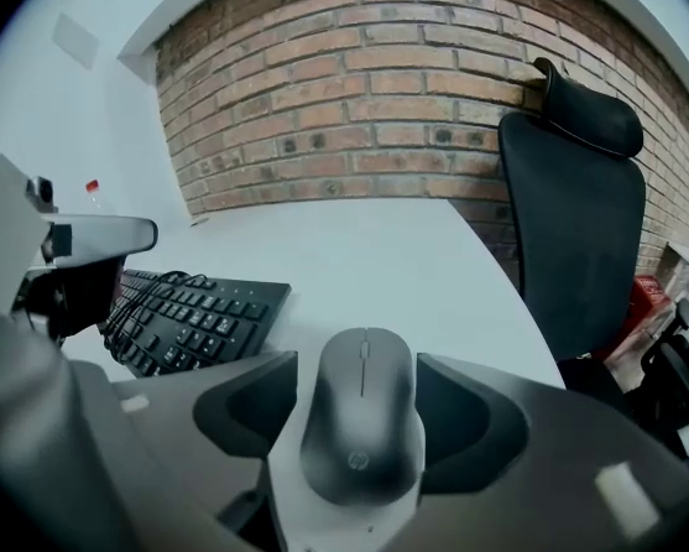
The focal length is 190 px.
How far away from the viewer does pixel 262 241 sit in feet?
1.05

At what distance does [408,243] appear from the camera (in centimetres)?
25.8

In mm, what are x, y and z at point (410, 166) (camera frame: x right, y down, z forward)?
(150, -254, 377)

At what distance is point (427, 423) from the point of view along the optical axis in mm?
67

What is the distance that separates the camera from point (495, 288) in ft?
0.54

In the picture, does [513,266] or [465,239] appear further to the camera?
[513,266]

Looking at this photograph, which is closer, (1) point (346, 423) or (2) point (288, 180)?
(1) point (346, 423)

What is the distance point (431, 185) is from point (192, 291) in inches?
19.27

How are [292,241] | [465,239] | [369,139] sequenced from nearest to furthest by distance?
[465,239], [292,241], [369,139]

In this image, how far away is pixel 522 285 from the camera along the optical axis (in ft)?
0.80

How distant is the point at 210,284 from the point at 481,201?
0.56 metres

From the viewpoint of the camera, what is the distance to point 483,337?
0.13 m

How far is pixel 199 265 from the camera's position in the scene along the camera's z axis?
286mm

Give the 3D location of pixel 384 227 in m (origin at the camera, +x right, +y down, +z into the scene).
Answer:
(0.067, -0.083, 0.307)

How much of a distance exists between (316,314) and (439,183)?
0.42 m

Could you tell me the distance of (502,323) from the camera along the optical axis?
134 mm

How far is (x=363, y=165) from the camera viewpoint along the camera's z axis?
40.0cm

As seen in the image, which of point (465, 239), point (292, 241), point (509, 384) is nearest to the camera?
point (509, 384)

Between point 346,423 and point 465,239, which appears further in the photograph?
point 465,239

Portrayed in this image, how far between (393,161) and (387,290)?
0.34 metres

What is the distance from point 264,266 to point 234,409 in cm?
22.6

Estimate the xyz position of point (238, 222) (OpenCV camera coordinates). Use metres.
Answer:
(-0.272, -0.134, 0.433)
